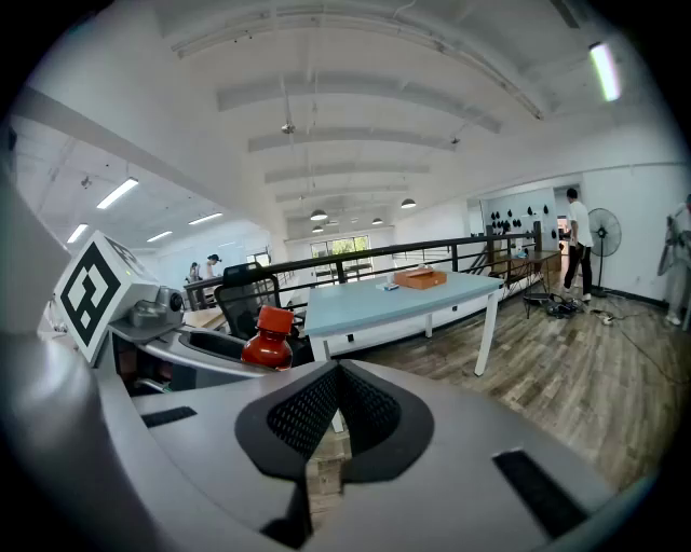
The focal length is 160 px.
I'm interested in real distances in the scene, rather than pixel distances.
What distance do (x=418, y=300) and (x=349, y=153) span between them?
4301 millimetres

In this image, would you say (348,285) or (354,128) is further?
(354,128)

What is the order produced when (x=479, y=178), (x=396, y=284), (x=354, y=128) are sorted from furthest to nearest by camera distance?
(x=479, y=178) → (x=354, y=128) → (x=396, y=284)

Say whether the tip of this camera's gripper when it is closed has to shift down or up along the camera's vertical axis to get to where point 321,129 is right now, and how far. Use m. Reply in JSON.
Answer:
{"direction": "up", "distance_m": 3.195}

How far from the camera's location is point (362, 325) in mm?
647

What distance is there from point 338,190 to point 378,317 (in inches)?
200.99

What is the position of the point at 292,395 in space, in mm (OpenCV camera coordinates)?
(-23, 53, 63)

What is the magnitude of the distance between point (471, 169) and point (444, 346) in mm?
4955

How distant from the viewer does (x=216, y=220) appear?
358.0cm

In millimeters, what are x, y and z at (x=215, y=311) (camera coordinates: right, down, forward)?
(-1063, 262, 1138)

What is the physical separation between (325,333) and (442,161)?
6.020 m

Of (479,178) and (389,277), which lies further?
(479,178)

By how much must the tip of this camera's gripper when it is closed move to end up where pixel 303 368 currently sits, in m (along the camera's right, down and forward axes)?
(-0.018, 0.004, -0.011)

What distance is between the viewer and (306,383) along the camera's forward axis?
76 mm

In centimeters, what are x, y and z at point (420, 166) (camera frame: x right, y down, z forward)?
(246.3, -362.0, 430.1)

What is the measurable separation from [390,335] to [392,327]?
0.177 meters

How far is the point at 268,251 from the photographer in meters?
4.561

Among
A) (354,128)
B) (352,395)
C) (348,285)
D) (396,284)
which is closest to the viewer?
(352,395)

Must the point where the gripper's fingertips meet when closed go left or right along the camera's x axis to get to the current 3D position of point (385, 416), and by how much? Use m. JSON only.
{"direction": "right", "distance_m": 0.027}

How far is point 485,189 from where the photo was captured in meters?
3.217

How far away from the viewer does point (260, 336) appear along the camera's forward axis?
125mm

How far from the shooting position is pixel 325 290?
1215mm

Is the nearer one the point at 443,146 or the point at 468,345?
the point at 468,345

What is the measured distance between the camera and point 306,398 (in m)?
0.072

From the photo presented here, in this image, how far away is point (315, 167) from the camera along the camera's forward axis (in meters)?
3.804

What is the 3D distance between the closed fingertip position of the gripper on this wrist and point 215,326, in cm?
125.2

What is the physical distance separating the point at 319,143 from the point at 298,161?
2.291ft
